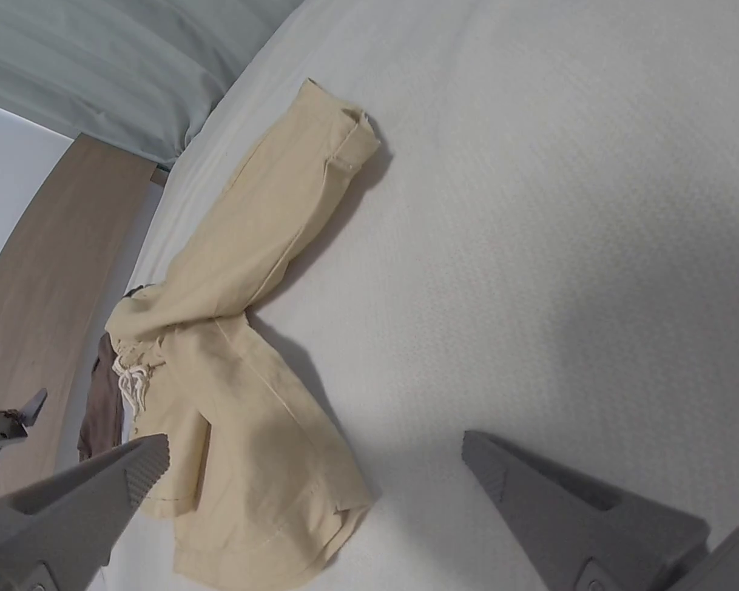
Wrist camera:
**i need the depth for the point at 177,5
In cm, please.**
65.4

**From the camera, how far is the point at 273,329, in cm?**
18.8

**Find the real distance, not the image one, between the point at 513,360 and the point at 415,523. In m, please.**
0.062

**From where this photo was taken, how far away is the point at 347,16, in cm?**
32.1

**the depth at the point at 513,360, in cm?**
9.2

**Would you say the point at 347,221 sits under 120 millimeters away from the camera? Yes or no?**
no

